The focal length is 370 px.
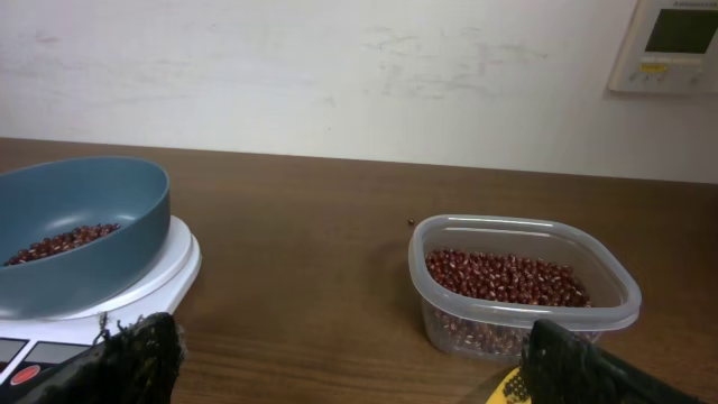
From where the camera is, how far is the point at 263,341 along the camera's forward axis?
294 mm

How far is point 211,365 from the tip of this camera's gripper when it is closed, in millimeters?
228

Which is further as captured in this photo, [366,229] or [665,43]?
[665,43]

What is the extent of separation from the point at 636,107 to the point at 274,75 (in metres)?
0.558

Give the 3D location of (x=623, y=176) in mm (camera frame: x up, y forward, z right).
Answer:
(41, 604, 447)

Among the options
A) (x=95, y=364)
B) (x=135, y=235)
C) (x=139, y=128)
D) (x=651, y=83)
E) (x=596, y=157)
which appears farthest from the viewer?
(x=139, y=128)

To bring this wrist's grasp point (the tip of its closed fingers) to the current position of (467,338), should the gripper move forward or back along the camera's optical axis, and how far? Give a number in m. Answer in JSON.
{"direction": "forward", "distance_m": 0.171}

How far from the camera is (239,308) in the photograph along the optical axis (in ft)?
1.066

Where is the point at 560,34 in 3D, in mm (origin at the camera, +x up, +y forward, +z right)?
(235, 508, 288)

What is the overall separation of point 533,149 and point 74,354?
626mm

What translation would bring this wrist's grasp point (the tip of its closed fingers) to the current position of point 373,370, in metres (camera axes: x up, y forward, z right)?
(-0.094, 0.181, 0.013)

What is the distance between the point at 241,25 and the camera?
539 mm

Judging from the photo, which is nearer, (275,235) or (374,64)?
(275,235)

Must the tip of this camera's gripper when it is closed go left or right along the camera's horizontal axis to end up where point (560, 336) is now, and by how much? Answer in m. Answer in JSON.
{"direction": "right", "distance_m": 0.046}

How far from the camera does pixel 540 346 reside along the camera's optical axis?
89mm

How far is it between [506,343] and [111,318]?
29.8 centimetres

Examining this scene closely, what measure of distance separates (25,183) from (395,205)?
391 mm

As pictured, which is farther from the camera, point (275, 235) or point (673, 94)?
point (673, 94)

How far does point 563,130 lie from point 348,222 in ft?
1.266

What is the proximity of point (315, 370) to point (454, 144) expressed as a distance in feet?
1.444

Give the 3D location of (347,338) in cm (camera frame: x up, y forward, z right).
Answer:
(-11.3, 30.1, -0.7)

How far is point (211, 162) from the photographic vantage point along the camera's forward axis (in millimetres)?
599

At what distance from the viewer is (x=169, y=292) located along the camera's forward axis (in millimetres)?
308

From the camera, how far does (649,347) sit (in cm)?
30.3

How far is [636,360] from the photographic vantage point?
0.291m

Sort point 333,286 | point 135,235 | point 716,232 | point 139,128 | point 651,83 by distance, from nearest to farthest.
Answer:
point 135,235
point 333,286
point 716,232
point 651,83
point 139,128

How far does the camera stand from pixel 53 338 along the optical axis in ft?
0.864
